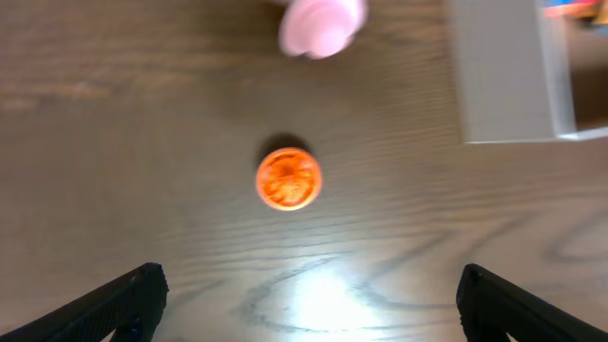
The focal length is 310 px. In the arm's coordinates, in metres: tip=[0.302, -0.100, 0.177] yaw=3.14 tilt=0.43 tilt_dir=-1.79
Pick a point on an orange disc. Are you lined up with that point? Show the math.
Orange disc: pixel (288, 179)
Going straight down, the gripper lands at: (285, 205)
Error right in the image ≈ 0.002 m
Error up in the image ≈ 0.022 m
Image right, in the arm's axes = (cos(yaw), sin(yaw)) = (cos(3.14), sin(3.14)) = (-1.000, 0.002)
Image up, in the arm's axes = (-sin(yaw), cos(yaw)) = (-0.002, -1.000)
Move = error right * image right + error up * image up = 0.002 * (-1.000, 0.002) + 0.022 * (-0.002, -1.000) = (-0.002, -0.022) m
Goal = tip + move = (0.302, -0.100) + (-0.002, -0.022) = (0.300, -0.122) m
Length of the move = sqrt((-0.002)^2 + (-0.022)^2) = 0.022 m
Lined up (within 0.02 m)? 0.022 >= 0.02, so no
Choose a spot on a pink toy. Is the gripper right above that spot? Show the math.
Pink toy: pixel (321, 23)
Going straight down, the gripper lands at: (285, 205)
Error right in the image ≈ 0.024 m
Error up in the image ≈ 0.140 m
Image right, in the arm's axes = (cos(yaw), sin(yaw)) = (cos(3.14), sin(3.14)) = (-1.000, 0.002)
Image up, in the arm's axes = (-sin(yaw), cos(yaw)) = (-0.002, -1.000)
Move = error right * image right + error up * image up = 0.024 * (-1.000, 0.002) + 0.140 * (-0.002, -1.000) = (-0.024, -0.140) m
Goal = tip + move = (0.302, -0.100) + (-0.024, -0.140) = (0.278, -0.240) m
Length of the move = sqrt((-0.024)^2 + (-0.140)^2) = 0.142 m
Lined up (within 0.02 m)? 0.142 >= 0.02, so no
